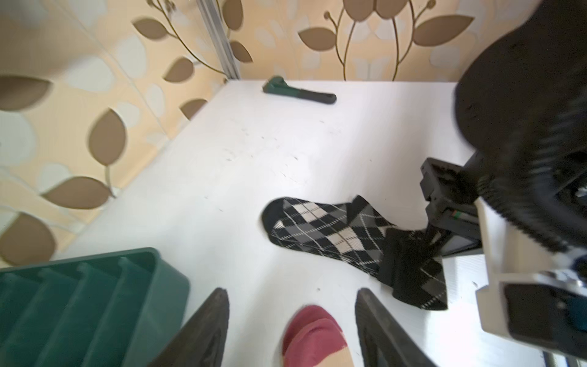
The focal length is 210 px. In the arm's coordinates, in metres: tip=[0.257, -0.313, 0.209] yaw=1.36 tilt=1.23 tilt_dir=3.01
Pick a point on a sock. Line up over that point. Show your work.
Sock: at (315, 343)
Spot straight below the gripper: (328, 350)
Gap right in the image ~ -0.013 m
Gap up in the image ~ 0.005 m
Image right, in the arm's axes = (cos(yaw), sin(yaw)) = (cos(1.36), sin(1.36)) = (0.209, 0.978)
Image up, in the arm's axes = (-sin(yaw), cos(yaw)) = (-0.978, 0.209)
Move = gap right * image right + gap up * image up = -0.013 * (0.209, 0.978) + 0.005 * (-0.978, 0.209) = (-0.008, -0.012) m
Goal = tip + move = (0.257, -0.313) + (-0.008, -0.012) = (0.249, -0.325) m
Distance to move = sqrt((-0.008)**2 + (-0.012)**2) = 0.014 m
Already lined up (within 0.02 m)? 0.014 < 0.02, so yes
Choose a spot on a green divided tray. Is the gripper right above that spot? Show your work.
Green divided tray: at (90, 311)
Spot straight below the gripper: (328, 350)
Gap right in the image ~ -0.296 m
Gap up in the image ~ 0.043 m
Image right, in the arm's axes = (cos(yaw), sin(yaw)) = (cos(1.36), sin(1.36)) = (0.209, 0.978)
Image up, in the arm's axes = (-sin(yaw), cos(yaw)) = (-0.978, 0.209)
Move = gap right * image right + gap up * image up = -0.296 * (0.209, 0.978) + 0.043 * (-0.978, 0.209) = (-0.104, -0.281) m
Goal = tip + move = (0.257, -0.313) + (-0.104, -0.281) = (0.153, -0.594) m
Distance to move = sqrt((-0.104)**2 + (-0.281)**2) = 0.300 m
Lined up (within 0.02 m)? 0.300 >= 0.02, so no
